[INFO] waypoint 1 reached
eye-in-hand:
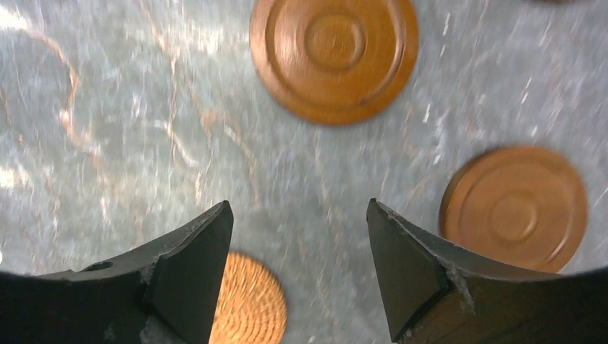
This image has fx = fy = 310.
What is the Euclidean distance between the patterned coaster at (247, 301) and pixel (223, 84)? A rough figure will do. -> 15cm.
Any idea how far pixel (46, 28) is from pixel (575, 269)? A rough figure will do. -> 42cm.
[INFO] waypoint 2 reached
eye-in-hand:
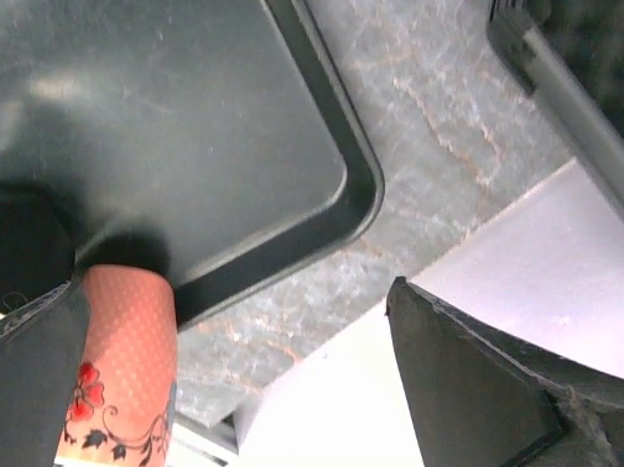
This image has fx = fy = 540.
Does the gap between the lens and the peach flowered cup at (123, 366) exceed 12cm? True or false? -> True.
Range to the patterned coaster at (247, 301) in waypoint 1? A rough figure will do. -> 22cm.
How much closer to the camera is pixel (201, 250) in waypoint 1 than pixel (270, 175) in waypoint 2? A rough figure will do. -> 21cm.
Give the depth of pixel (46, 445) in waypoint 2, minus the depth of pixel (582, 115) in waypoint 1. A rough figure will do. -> -12cm.
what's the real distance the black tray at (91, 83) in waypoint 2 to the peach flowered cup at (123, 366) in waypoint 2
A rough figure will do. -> 14cm.
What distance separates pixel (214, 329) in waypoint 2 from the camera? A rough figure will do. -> 37cm.
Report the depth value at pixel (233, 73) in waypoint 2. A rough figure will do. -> 27cm.
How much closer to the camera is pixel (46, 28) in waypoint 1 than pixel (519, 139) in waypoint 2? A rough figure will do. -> 15cm.
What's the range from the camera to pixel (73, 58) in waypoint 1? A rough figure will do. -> 20cm.
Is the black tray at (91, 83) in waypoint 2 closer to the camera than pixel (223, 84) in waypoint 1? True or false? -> False.
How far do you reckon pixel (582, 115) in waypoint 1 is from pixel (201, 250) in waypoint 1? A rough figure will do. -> 28cm.
